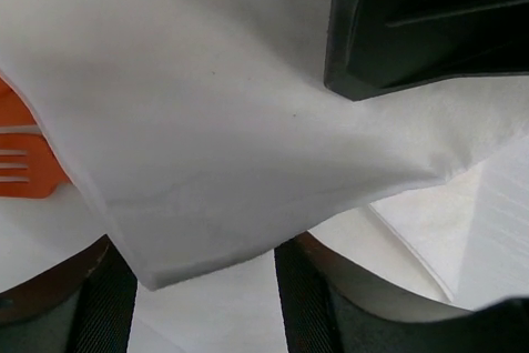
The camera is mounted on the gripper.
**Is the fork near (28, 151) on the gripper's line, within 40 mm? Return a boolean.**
false

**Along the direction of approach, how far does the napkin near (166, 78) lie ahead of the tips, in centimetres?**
about 1.2 cm

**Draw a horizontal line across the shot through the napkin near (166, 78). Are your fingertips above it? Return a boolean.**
false

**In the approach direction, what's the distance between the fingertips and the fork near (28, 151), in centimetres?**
about 1.2 cm

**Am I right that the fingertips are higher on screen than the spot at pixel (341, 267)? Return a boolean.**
true

